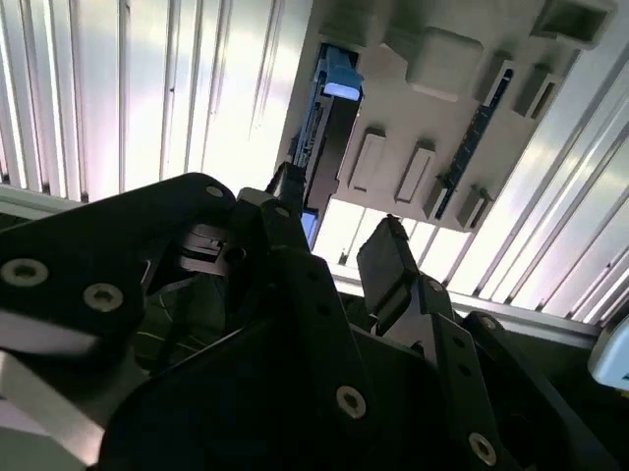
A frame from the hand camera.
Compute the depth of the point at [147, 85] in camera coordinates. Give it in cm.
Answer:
34.2 centimetres
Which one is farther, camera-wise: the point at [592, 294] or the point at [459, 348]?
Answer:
the point at [592, 294]
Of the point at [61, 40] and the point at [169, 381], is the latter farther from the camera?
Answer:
no
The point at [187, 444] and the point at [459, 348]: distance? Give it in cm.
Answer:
6.2 centimetres
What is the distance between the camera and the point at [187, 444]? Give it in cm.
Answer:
5.5 centimetres
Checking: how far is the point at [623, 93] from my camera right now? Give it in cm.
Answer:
32.7 centimetres
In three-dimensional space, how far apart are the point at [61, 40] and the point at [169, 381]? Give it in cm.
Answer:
37.4 centimetres
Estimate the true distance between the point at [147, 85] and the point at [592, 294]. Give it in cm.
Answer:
51.4 centimetres
